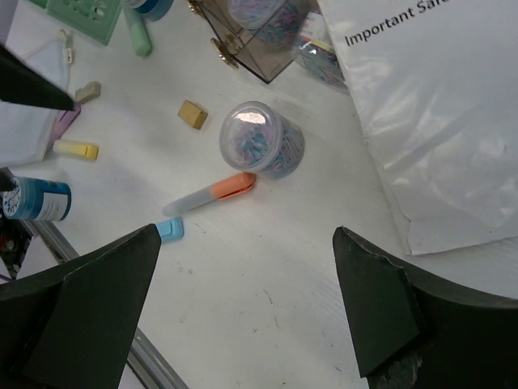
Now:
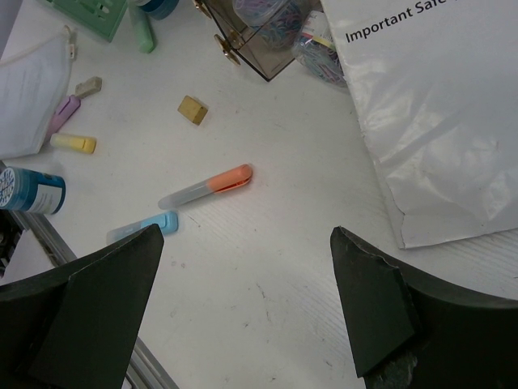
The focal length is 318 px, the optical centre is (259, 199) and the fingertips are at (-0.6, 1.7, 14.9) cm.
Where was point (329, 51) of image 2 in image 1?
[329, 54]
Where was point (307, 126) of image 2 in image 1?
[309, 130]
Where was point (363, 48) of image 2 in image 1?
[364, 51]
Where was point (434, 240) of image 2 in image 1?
[441, 247]
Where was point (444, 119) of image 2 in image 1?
[450, 123]
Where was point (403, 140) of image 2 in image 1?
[407, 145]
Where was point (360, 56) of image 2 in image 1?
[361, 59]
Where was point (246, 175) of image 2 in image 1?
[249, 181]
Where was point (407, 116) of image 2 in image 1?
[411, 120]
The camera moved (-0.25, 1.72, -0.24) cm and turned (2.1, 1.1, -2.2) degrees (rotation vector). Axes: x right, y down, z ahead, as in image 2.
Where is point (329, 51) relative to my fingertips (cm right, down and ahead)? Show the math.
Same point in image 1: (329, 54)
Lens distortion: small
With the camera's turn undone = (329, 54) rotated by (-2.1, -1.1, 2.2) degrees = (327, 71)
Parallax in y = 71 - 51 = 20 px
Pixels from centre = 71 - 199 = -128 px
Depth = (focal length * move down - pixels from centre * move ahead) / parallax = (318 * 1.72 - (-128) * (-0.24)) / 20 = (546.96 - 30.72) / 20 = 516.24 / 20 = 25.8 cm
Right of the camera: about 5.8 cm
Down from the camera: about -12.1 cm
From the fingertips = (right, down, depth) - fingertips = (5.8, -12.1, 25.8) - (-0.6, 1.7, 14.9) = (6.4, -13.8, 10.9) cm
Is that point where the fingertips would close? no
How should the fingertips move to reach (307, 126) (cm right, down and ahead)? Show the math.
Same point in image 1: (309, 130)
Lens distortion: small
With the camera's turn undone = (309, 130) rotated by (-2.1, -1.1, 2.2) degrees = (305, 144)
Parallax in y = 144 - 126 = 18 px
Pixels from centre = 144 - 199 = -55 px
Depth = (focal length * move down - pixels from centre * move ahead) / parallax = (318 * 1.72 - (-55) * (-0.24)) / 18 = (546.96 - 13.2) / 18 = 533.76 / 18 = 29.7 cm
Right of the camera = (x - centre x) * depth / focal length = (307 - 259) * 29.7 / 318 = 4.5 cm
Down from the camera = (y - centre y) * depth / focal length = (126 - 199) * 29.7 / 318 = -6.8 cm
From the fingertips = (right, down, depth) - fingertips = (4.5, -6.8, 29.7) - (-0.6, 1.7, 14.9) = (5.1, -8.5, 14.8) cm
Is that point where the fingertips would close? no
